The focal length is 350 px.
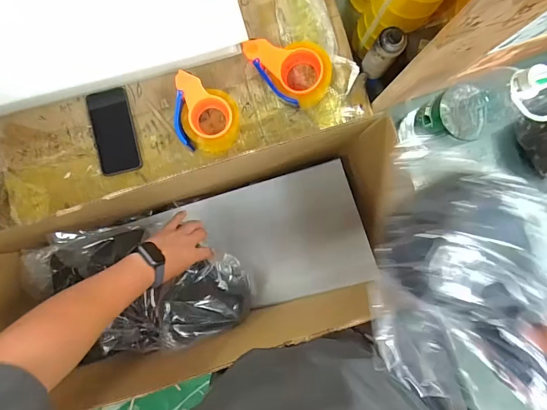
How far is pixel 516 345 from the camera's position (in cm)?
38.5

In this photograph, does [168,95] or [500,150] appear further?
[500,150]

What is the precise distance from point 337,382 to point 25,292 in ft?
2.419

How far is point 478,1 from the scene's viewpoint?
389mm

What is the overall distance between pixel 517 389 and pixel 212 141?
1.868 ft

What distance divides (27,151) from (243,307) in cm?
52.0

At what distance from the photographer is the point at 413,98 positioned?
2.552ft

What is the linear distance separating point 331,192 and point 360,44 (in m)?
0.317

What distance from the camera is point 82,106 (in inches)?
26.36

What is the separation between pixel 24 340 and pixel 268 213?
0.550 meters

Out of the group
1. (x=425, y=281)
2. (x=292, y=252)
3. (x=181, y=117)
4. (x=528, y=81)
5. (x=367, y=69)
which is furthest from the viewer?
(x=292, y=252)

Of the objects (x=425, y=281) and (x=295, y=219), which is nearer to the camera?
(x=425, y=281)

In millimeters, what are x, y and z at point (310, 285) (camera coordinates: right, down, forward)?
(83, 182, 800)

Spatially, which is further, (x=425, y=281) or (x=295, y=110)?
(x=295, y=110)

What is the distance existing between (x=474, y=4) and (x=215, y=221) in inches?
23.80

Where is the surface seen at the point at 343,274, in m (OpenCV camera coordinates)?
(0.152, 0.154, 0.781)

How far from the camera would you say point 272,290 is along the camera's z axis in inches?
31.98

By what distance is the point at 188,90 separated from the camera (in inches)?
24.82

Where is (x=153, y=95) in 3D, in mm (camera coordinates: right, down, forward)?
(-238, -216, 681)

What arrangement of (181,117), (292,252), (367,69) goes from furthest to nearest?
(292,252)
(367,69)
(181,117)

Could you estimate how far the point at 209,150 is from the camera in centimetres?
67.6

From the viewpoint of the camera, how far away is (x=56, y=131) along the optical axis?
660mm

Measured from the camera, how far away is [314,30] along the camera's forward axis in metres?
0.675
